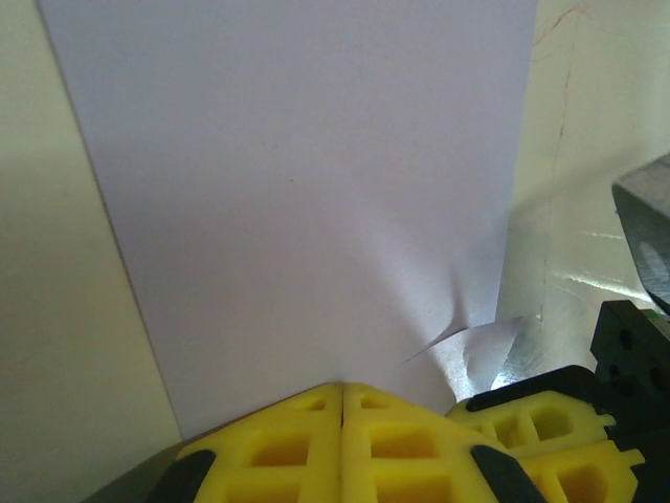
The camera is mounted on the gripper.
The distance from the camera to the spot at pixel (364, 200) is 8.3 cm.
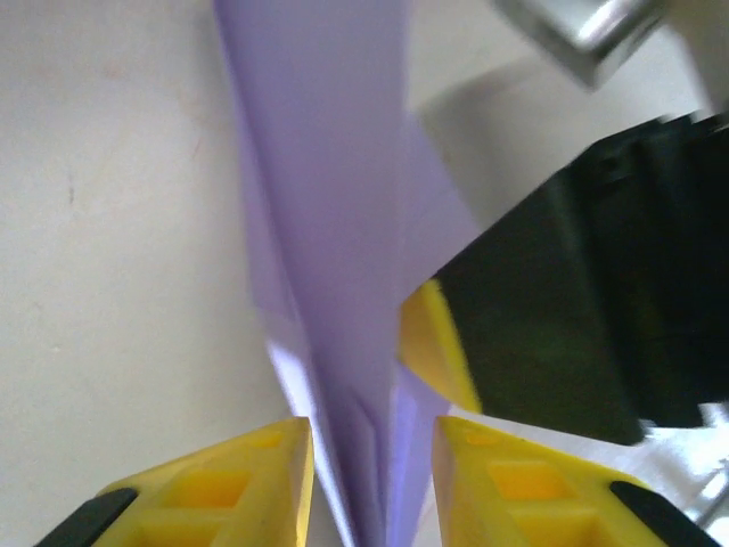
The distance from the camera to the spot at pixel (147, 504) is 6.0 cm.
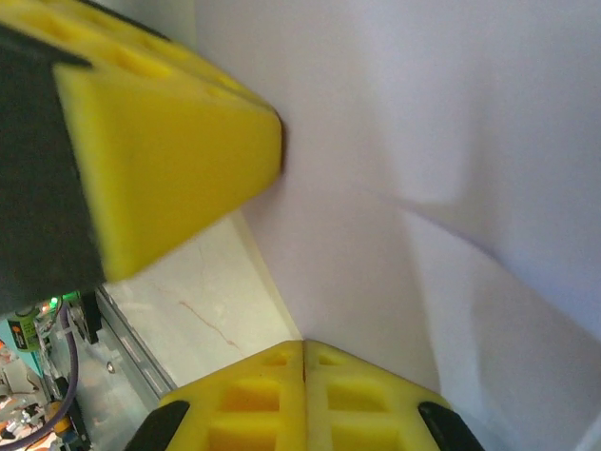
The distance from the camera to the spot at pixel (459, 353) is 6.2 cm.
